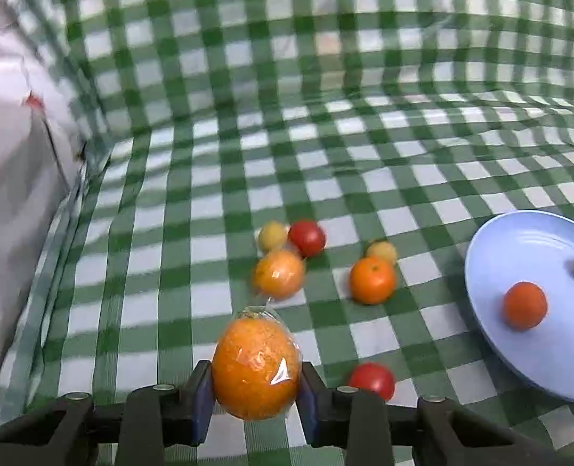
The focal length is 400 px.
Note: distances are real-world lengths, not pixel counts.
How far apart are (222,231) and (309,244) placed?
8.9 centimetres

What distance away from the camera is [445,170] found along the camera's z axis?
42.9 centimetres

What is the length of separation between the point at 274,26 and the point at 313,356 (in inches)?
16.66

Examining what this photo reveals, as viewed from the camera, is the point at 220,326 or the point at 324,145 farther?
the point at 324,145

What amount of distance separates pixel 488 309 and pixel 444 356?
0.059 m

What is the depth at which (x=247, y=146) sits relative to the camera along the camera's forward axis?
0.486 metres

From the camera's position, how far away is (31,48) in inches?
15.82

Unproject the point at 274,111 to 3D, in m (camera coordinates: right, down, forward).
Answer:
(-0.015, -0.173, 0.541)

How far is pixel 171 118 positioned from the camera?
1.735 ft

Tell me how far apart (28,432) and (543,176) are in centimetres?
52.8

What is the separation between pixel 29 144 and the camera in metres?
0.346

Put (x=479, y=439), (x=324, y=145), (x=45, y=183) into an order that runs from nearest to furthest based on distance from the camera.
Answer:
(x=479, y=439)
(x=45, y=183)
(x=324, y=145)

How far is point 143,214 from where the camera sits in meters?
0.405

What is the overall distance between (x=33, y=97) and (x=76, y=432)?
0.463 meters

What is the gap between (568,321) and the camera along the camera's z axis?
0.278 meters

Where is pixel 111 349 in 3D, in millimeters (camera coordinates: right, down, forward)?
(-142, 92, 288)

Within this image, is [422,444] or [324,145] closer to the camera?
[422,444]

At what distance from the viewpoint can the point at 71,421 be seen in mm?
71

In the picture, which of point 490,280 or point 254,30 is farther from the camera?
point 254,30

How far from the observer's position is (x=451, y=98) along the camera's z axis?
549 millimetres

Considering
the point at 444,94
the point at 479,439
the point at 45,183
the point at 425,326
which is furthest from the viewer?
the point at 444,94

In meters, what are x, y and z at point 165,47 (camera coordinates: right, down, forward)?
(-0.155, -0.252, 0.469)

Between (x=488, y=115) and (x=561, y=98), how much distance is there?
239 mm
